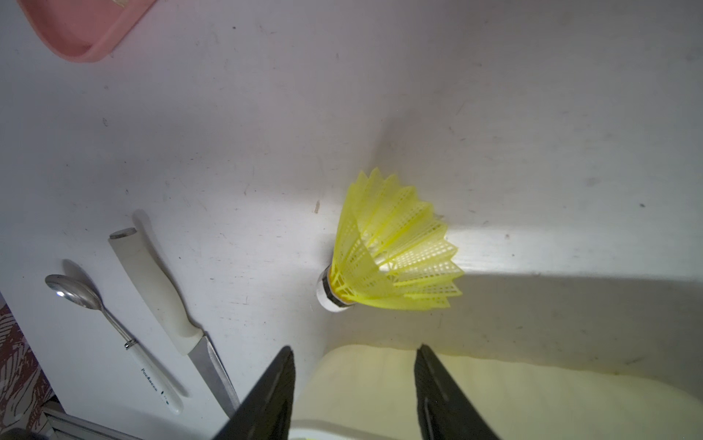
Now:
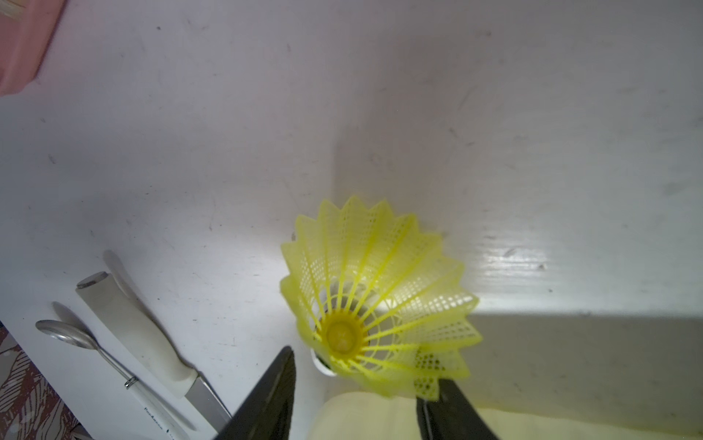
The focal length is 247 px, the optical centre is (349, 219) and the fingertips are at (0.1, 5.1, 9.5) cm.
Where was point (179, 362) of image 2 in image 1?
[188, 321]
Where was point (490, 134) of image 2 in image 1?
[476, 134]
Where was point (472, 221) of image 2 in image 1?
[460, 198]
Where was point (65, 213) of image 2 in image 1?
[104, 172]
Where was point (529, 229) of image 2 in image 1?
[500, 206]
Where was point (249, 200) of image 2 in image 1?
[284, 171]
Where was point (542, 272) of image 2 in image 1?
[508, 240]
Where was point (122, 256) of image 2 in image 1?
[151, 215]
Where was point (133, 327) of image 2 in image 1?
[152, 281]
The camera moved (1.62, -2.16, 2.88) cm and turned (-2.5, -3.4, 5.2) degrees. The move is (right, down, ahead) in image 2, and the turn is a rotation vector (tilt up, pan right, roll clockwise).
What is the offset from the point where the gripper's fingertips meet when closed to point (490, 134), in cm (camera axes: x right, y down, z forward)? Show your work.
In image 1: (476, 134)
Lens distortion: small, but non-square pixels can throw off triangulation
Depth by eye: about 8.1 cm
Right of the camera: about 4.6 cm
Down from the camera: about -2.6 cm
Offset = (right, down, depth) - fingertips = (4.6, -2.6, 8.1) - (0.1, 5.1, 9.5) = (4.5, -7.7, -1.4) cm
If I closed now, would that point be between the fingertips? no
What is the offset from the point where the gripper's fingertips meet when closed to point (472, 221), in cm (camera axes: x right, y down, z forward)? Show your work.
In image 1: (460, 198)
Lens distortion: small
Corrected for the turn = (460, 198) rotated by (2.5, 3.4, -5.2) degrees = (476, 175)
Parallax in y = 175 - 221 = -46 px
Pixels from centre = 175 - 219 = -44 px
Depth = (focal length * move down - pixels from centre * move ahead) / parallax = (247 * (-2.16) - (-44) * 2.88) / (-46) = (-533.52 - (-126.72)) / (-46) = -406.8 / (-46) = 8.8 cm
Right of the camera = (x - centre x) * depth / focal length = (472 - 349) * 8.8 / 247 = 4.4 cm
Down from the camera = (y - centre y) * depth / focal length = (221 - 219) * 8.8 / 247 = 0.1 cm
Offset = (right, down, depth) - fingertips = (4.4, 0.1, 8.8) - (0.1, 5.1, 9.5) = (4.3, -5.0, -0.7) cm
If I closed now, would that point be between the fingertips? no
